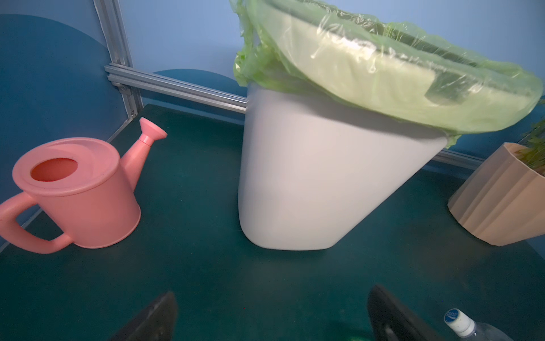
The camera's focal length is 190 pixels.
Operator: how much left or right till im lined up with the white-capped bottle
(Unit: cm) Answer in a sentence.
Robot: The arm's lateral step to align the jaws with the white-capped bottle is 33.9 centimeters right.
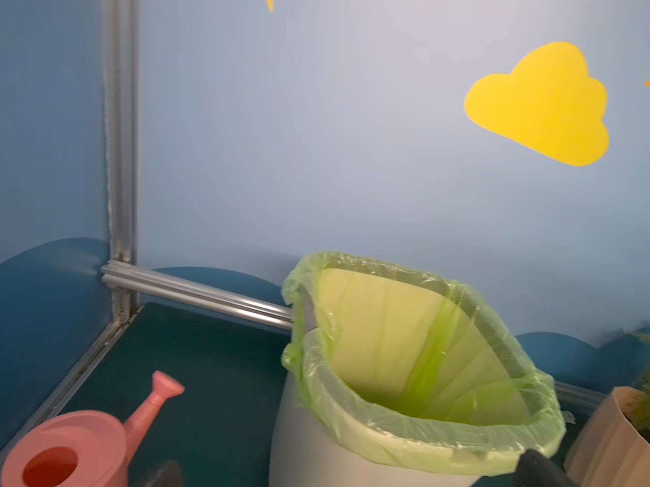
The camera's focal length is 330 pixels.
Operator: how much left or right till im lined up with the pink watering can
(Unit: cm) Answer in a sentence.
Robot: The arm's lateral step to align the jaws with the pink watering can is 28.1 centimeters left.
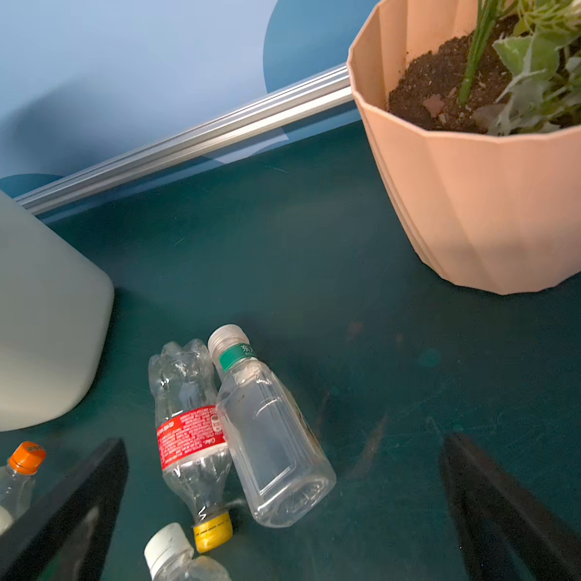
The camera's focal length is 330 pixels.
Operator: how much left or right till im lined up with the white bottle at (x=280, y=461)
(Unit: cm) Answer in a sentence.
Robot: The arm's lateral step to align the jaws with the white bottle at (x=280, y=461) is 0.6 centimeters right.
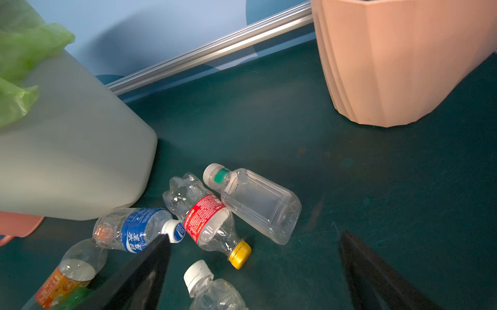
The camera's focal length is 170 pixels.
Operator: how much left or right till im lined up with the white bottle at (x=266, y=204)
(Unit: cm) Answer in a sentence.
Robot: The arm's lateral step to align the jaws with the white bottle at (x=266, y=204) is 2.3 centimeters right.
